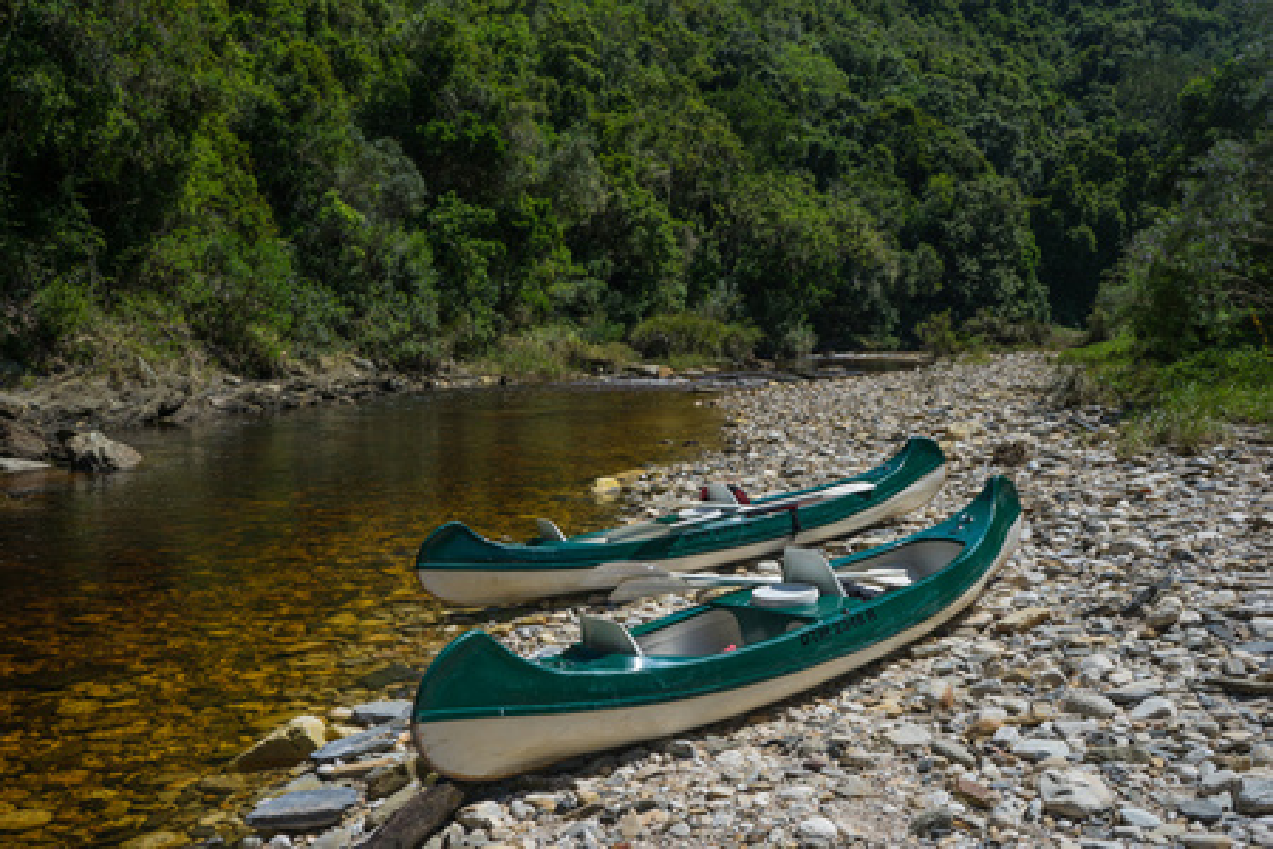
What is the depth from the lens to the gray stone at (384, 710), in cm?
568.8
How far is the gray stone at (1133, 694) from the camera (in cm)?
502.3
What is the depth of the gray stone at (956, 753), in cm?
461.3
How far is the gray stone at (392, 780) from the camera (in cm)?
478.1
